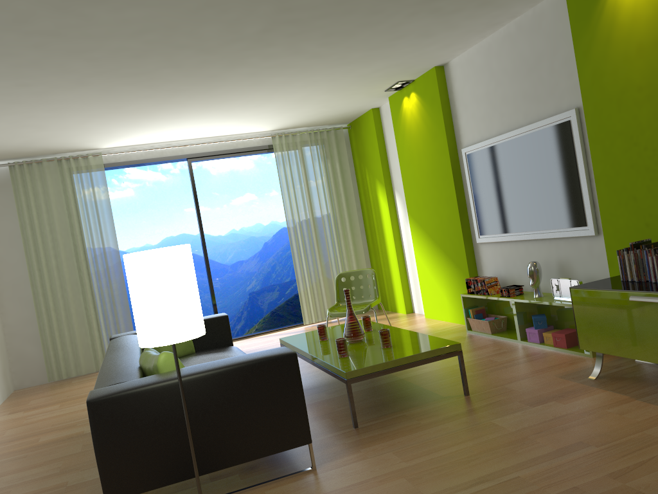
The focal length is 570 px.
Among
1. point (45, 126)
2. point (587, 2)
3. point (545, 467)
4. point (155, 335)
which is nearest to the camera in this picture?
point (155, 335)

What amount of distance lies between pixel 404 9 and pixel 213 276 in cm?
1030

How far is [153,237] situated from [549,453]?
38.1 feet

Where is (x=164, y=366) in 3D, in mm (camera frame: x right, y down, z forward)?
(-846, 618, 2938)

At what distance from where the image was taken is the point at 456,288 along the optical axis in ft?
19.6

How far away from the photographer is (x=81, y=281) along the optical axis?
677 cm

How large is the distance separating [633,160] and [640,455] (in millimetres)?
1958

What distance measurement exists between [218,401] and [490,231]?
3.44 metres

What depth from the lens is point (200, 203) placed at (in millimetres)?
13431

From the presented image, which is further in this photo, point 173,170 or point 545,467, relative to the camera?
point 173,170

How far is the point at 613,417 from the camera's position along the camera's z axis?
2.95m

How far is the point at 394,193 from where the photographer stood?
719 cm

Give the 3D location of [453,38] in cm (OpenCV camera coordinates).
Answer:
(107, -177, 486)

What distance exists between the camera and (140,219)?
1295 cm

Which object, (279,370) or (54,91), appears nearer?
(279,370)

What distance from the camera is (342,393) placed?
422 cm

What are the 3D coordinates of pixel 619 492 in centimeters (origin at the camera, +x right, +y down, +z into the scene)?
(113, 96, 223)

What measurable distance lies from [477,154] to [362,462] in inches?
132

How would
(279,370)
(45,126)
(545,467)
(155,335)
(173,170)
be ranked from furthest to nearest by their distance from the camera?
(173,170), (45,126), (279,370), (545,467), (155,335)

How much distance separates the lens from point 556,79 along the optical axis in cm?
430

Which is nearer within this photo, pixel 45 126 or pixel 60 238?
pixel 45 126

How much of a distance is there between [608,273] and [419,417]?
184 centimetres

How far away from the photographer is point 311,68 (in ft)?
16.4
